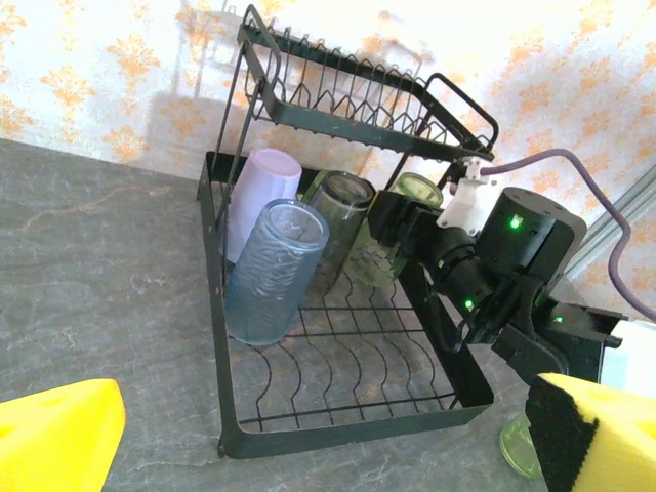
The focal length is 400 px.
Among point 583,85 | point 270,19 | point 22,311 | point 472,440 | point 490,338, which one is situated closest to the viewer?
point 490,338

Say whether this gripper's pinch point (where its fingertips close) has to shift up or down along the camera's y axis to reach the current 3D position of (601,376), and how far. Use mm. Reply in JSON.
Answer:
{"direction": "down", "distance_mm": 58}

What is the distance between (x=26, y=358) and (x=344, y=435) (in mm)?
290

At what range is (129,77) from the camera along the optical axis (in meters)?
0.515

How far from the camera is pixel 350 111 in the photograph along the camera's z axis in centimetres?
59.8

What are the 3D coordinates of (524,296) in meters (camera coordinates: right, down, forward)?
(0.162, 0.040, 0.322)

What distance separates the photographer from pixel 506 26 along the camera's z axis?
21.55 inches

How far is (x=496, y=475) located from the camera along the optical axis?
0.444m

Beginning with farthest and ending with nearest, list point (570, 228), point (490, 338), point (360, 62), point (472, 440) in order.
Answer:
point (360, 62)
point (472, 440)
point (490, 338)
point (570, 228)

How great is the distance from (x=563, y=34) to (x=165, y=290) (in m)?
0.637

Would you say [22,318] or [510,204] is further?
[22,318]

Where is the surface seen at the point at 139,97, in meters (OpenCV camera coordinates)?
(-0.244, -0.199, 0.534)

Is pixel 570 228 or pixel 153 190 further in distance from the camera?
pixel 153 190

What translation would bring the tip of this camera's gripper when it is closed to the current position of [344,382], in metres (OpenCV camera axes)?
(0.022, 0.112, 0.341)

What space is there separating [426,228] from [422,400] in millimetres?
196

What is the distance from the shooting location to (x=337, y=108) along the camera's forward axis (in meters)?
0.592

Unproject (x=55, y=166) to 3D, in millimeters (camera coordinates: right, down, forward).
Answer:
(-358, -108, 536)

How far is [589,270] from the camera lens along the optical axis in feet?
2.864

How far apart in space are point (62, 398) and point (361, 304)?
18.24 inches

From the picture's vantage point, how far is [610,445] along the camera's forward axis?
0.222ft

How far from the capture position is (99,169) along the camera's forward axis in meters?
0.564

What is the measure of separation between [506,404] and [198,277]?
0.430 meters

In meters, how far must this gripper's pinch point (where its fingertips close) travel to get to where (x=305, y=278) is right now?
0.290

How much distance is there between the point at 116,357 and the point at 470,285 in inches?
13.30

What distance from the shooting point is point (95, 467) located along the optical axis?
3.30 inches

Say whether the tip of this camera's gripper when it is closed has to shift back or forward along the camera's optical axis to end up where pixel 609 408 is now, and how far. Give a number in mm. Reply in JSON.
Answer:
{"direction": "back", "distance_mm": 21}

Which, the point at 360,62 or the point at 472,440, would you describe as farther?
the point at 360,62
